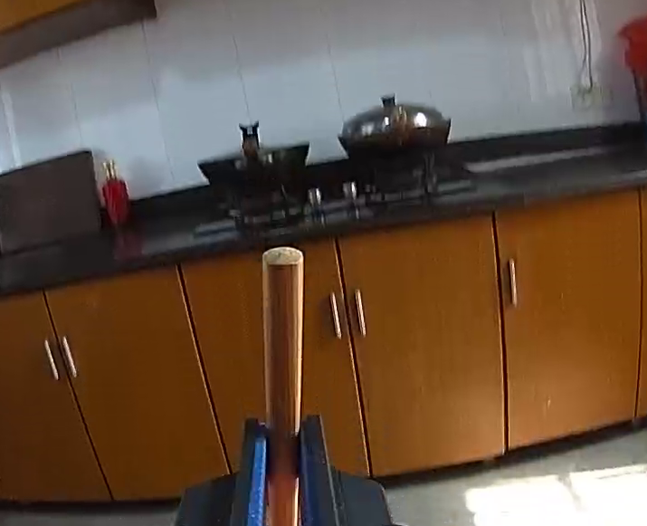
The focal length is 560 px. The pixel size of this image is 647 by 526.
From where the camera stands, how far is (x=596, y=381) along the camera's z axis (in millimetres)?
1367

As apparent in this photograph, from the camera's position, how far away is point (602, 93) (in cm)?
172.8

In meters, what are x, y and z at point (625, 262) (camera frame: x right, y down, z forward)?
(0.776, -0.012, 1.284)

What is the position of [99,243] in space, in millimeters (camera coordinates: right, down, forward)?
(-658, -62, 1559)

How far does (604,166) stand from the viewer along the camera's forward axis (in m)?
1.410

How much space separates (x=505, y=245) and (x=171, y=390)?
35.38 inches

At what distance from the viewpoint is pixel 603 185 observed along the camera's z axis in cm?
123.7

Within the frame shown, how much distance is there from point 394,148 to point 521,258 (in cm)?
42.9

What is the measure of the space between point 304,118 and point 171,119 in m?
0.438

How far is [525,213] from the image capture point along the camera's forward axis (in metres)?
1.259

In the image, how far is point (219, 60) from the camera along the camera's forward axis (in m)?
1.716

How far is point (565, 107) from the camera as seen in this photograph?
1743 millimetres

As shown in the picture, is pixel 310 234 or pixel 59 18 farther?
pixel 59 18

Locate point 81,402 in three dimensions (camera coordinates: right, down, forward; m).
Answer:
(-0.646, 0.371, 1.367)

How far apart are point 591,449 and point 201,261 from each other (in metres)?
1.187

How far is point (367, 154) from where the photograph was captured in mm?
1473

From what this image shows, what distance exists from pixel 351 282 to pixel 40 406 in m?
0.922

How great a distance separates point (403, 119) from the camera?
4.557 feet

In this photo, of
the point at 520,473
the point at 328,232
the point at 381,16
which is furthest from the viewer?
the point at 381,16

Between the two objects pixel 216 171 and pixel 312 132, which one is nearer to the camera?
pixel 216 171

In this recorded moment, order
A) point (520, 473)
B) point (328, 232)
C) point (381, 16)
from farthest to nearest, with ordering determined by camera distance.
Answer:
point (381, 16)
point (520, 473)
point (328, 232)

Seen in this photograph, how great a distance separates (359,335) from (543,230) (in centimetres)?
51.2

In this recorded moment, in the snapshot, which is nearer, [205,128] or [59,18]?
[59,18]
